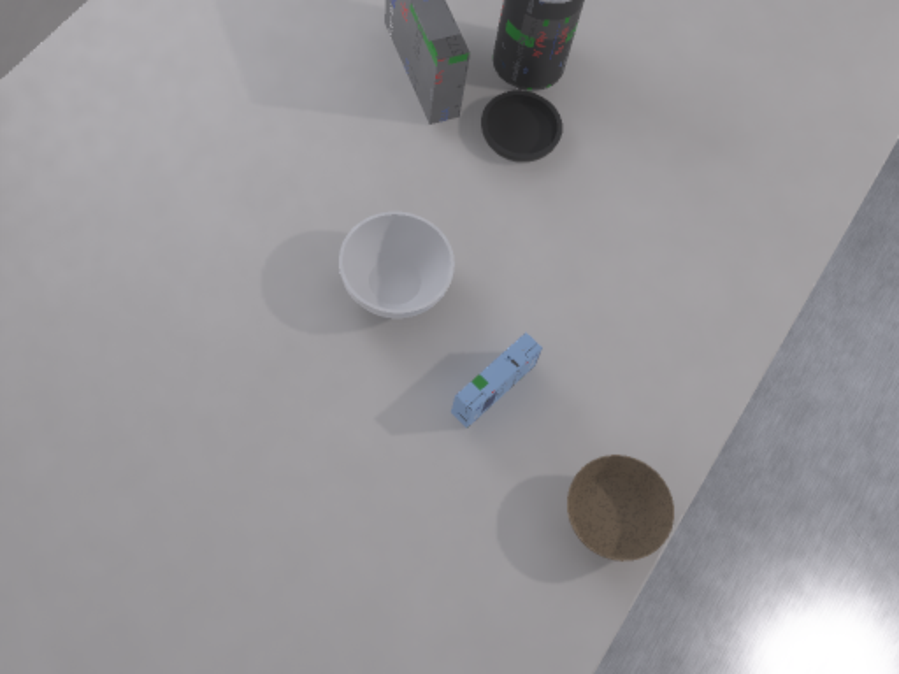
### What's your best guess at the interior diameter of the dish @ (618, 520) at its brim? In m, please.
0.077 meters

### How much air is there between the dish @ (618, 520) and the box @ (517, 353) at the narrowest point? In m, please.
0.085 meters

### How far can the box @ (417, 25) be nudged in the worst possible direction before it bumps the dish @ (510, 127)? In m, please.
0.019 meters

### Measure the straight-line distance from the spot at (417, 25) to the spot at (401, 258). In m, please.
0.193 meters

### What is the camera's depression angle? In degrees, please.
65°

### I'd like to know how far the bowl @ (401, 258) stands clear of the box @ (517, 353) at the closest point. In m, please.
0.066 meters

